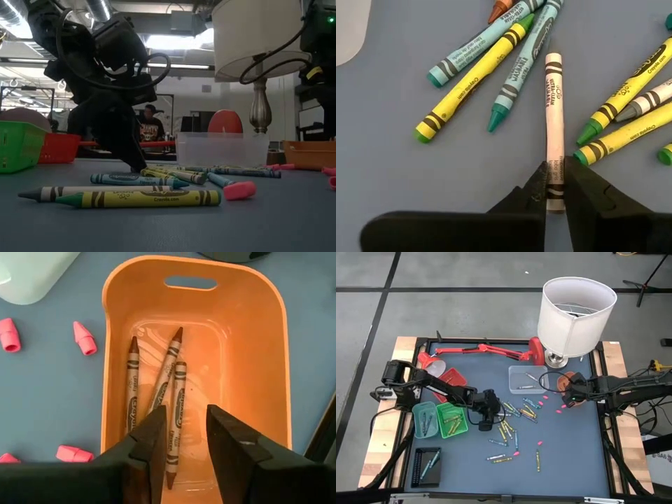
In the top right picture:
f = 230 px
What's the depth to the point at (460, 52), in millimeters?
113 millimeters
Which lies at a shorter distance from the camera: the pale pink crayon at (553, 119) or the point at (411, 37)?
The pale pink crayon at (553, 119)
What is the distance between the camera and the point at (593, 53), in millimeters?
110 millimeters
Say whether the point at (601, 148) sits closer to the lens than the point at (504, 199) does. Write 1 for yes and 0 for no.
0
How far does the point at (598, 75) lie from the point of view of this shot, in millimeters?
106 millimeters
